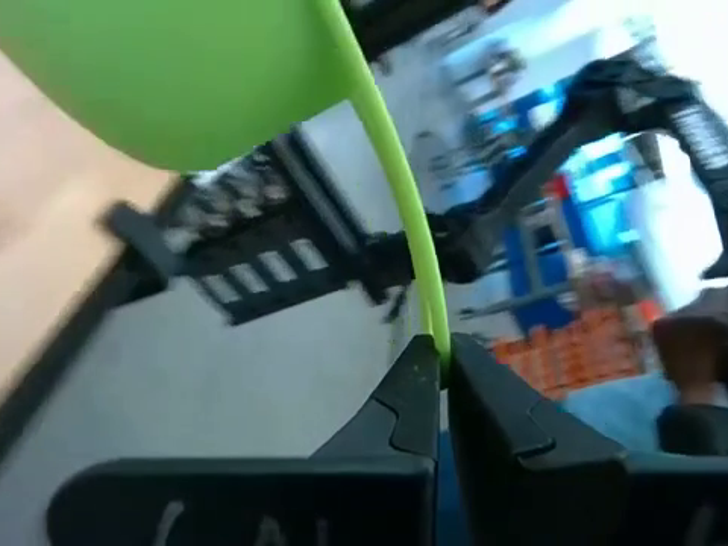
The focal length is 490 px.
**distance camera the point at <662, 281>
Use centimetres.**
367.1 cm

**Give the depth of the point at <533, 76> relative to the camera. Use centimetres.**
504.2 cm

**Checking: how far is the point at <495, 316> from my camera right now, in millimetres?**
3808 mm

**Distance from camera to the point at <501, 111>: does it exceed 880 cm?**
nope

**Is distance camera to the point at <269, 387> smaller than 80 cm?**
nope

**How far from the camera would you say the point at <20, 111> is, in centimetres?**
29.0 cm

